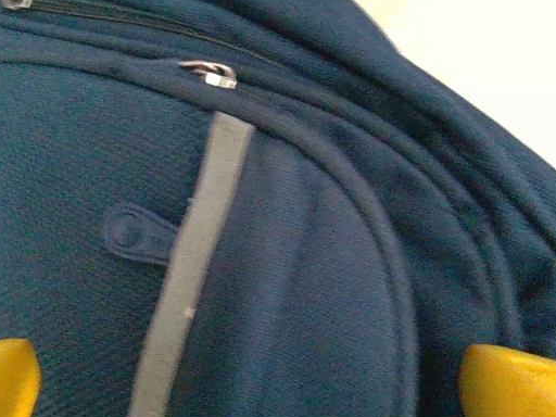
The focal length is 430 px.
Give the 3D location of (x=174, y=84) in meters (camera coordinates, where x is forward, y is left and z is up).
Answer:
(0.113, 0.028, 0.034)

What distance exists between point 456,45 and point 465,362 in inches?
4.29

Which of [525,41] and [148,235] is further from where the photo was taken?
[525,41]

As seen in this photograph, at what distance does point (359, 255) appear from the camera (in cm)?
10.1

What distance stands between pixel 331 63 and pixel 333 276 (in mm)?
57

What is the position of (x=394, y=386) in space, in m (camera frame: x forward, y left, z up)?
(0.094, -0.025, -0.039)

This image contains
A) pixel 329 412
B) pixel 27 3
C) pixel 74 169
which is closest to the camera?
pixel 329 412

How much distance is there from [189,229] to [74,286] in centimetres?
3.6

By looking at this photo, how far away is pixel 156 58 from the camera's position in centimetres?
12.2

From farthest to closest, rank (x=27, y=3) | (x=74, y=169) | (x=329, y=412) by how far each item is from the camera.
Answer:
(x=27, y=3) → (x=74, y=169) → (x=329, y=412)

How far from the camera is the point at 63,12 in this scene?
135 mm

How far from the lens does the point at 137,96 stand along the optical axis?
116 millimetres

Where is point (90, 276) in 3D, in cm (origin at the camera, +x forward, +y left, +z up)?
(10.9, 4.9, -1.8)

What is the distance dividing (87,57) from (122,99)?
2.1 cm

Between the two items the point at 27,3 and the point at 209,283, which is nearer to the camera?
the point at 209,283

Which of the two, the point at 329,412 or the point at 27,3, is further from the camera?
the point at 27,3

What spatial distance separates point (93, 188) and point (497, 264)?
0.103 meters

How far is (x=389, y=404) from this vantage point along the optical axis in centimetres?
9.4

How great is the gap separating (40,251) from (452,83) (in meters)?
0.143

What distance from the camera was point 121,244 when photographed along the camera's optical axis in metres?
0.108

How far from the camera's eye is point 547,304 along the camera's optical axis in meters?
0.102

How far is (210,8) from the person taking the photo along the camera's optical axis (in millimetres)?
123

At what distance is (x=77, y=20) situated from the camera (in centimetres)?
13.3
